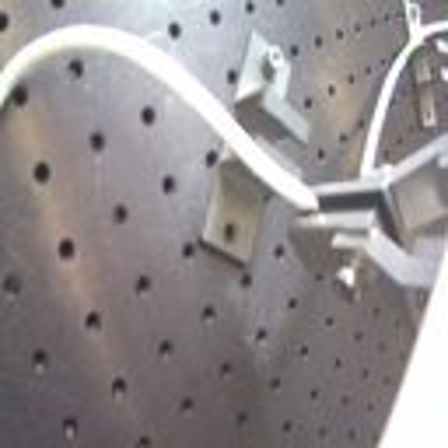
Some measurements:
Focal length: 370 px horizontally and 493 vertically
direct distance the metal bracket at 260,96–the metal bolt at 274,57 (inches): 1.7
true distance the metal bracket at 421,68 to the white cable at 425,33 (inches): 1.0
